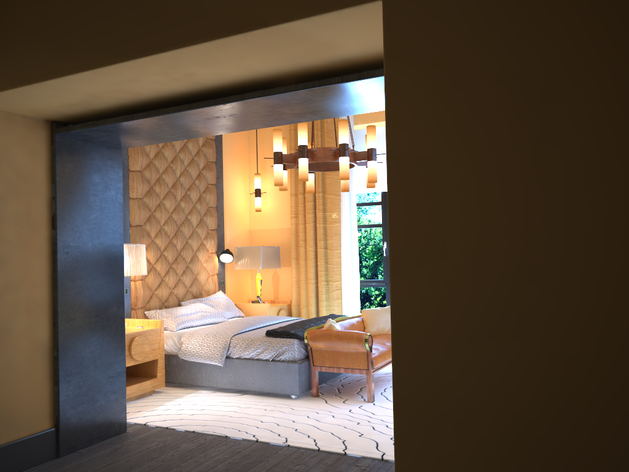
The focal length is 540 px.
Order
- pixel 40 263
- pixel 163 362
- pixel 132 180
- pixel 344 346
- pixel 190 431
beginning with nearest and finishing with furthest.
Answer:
pixel 40 263, pixel 190 431, pixel 344 346, pixel 163 362, pixel 132 180

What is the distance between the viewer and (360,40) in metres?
2.38

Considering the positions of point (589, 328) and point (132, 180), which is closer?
point (589, 328)

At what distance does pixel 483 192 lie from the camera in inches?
72.5

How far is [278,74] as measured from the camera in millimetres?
2793

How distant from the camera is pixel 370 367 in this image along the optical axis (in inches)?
183

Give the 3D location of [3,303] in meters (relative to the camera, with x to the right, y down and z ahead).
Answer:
(-1.86, 0.33, 3.26)

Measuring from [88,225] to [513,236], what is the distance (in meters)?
2.99

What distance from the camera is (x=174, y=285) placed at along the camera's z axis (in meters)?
6.34

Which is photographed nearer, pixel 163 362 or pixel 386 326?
pixel 163 362

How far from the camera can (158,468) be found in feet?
10.9

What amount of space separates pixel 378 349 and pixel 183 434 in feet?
6.55

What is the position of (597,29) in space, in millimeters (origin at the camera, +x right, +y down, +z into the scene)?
(882, -679, 1694)

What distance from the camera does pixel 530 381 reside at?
1.77 meters

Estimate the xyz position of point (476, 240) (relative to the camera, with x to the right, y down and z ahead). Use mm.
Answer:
(550, -23, 1852)

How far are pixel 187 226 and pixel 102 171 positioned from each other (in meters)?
2.61

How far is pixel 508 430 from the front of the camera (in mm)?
1802

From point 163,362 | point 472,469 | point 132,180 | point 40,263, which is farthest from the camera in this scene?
point 132,180

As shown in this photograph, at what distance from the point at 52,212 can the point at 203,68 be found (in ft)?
5.29

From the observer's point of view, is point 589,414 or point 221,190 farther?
point 221,190

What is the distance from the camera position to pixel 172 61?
8.46ft

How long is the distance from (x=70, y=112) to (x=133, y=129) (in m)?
0.38

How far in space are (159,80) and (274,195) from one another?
16.1 ft
